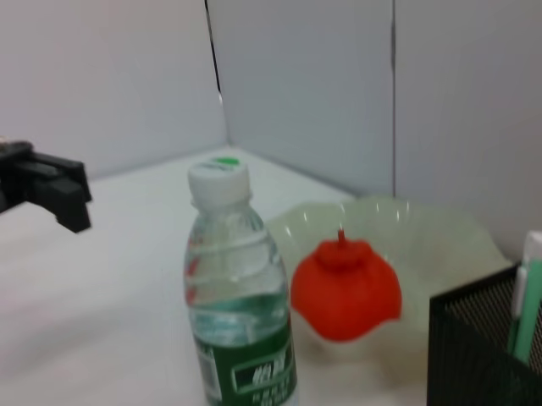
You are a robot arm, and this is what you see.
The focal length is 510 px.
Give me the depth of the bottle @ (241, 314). Depth: 278 mm.
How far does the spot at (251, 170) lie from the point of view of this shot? Roughly 785 mm from the viewpoint.
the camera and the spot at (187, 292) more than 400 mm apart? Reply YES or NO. NO
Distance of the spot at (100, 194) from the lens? Roughly 750 mm from the viewpoint.
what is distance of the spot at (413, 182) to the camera Around 576 mm.
